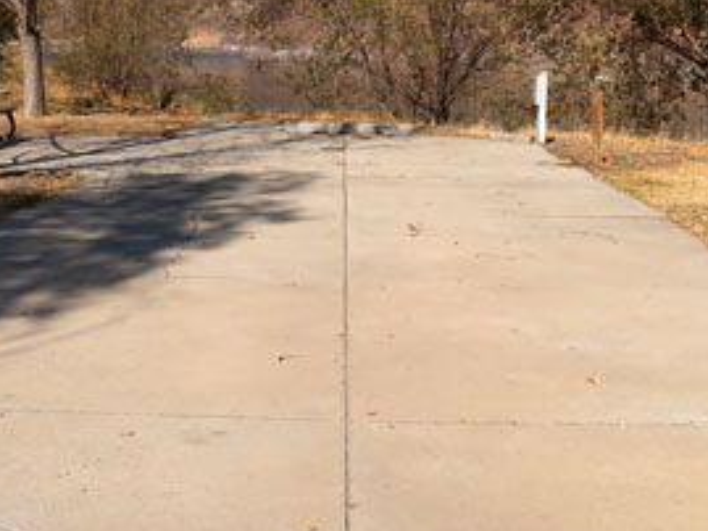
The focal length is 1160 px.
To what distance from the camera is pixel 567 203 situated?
10097 millimetres

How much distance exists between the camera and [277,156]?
13433 mm

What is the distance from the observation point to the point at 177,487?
3.90 m

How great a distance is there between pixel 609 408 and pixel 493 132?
1219cm

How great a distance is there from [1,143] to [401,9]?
8.34 metres

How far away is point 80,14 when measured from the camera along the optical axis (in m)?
22.4

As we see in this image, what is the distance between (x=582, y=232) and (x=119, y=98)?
629 inches

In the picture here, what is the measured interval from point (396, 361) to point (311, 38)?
17.1m

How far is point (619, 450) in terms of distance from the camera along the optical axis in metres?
4.33

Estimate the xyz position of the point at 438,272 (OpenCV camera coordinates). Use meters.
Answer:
(0.51, 0.04, 7.23)

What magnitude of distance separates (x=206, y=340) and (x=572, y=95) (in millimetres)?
16334

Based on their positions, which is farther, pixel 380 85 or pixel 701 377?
pixel 380 85

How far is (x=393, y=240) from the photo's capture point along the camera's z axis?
825 centimetres

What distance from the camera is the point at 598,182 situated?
37.9 ft

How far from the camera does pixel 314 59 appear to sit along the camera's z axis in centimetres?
2203

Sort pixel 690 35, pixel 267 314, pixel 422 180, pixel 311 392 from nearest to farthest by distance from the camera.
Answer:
pixel 311 392 < pixel 267 314 < pixel 422 180 < pixel 690 35

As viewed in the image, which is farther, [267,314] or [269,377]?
[267,314]

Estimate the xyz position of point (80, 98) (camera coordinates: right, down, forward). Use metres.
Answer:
(-5.52, -3.37, 23.06)

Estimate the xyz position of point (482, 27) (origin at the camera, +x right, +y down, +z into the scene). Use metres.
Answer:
(2.23, -4.15, 20.24)

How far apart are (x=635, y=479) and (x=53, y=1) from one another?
20.7 metres

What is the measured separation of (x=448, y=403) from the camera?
4.80m

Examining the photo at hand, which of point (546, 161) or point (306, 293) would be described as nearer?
point (306, 293)

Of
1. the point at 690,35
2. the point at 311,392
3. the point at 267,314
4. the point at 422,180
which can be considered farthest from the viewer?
the point at 690,35
